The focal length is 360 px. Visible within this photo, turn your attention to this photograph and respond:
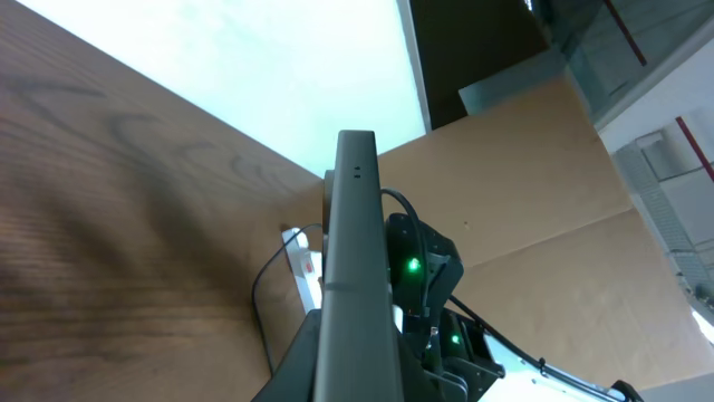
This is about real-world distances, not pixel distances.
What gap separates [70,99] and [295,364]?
0.428 metres

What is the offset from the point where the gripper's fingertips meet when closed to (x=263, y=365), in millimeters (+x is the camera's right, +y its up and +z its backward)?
(-132, -193, -404)

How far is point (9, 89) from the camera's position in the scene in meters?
0.307

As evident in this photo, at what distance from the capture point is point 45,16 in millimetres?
372

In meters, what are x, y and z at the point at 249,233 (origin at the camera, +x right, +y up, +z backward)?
(-0.183, -0.053, -0.601)

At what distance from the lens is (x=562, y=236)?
92.3 cm

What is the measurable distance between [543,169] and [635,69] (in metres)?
2.158

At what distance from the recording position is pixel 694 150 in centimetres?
239.5

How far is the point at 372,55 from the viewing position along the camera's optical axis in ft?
2.086

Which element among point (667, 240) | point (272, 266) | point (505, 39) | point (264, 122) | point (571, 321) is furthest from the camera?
point (667, 240)

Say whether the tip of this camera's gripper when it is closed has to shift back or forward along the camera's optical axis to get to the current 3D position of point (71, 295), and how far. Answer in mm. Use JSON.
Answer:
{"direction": "forward", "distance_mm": 195}

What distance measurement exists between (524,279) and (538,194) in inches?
8.84

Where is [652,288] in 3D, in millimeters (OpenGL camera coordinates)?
(699, -207, -858)

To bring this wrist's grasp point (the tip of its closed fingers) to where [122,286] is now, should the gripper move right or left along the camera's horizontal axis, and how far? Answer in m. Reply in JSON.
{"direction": "left", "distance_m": 0.222}

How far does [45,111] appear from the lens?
331mm

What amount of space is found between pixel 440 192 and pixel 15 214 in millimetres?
898

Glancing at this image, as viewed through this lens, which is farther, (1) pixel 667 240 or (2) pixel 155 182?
(1) pixel 667 240

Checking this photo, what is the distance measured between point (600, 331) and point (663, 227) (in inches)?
95.08

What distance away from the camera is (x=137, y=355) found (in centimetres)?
32.6

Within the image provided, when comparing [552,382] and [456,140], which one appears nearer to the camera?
[552,382]

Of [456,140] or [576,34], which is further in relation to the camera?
[576,34]

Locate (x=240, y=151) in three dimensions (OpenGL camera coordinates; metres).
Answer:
(-0.227, 0.096, -0.688)

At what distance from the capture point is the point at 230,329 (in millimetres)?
461

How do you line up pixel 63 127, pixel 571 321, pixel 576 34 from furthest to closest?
pixel 576 34 → pixel 571 321 → pixel 63 127

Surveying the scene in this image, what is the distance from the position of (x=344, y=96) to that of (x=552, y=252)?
0.655m

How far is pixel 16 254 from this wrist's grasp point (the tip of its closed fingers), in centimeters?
30.5

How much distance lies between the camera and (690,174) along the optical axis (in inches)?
97.01
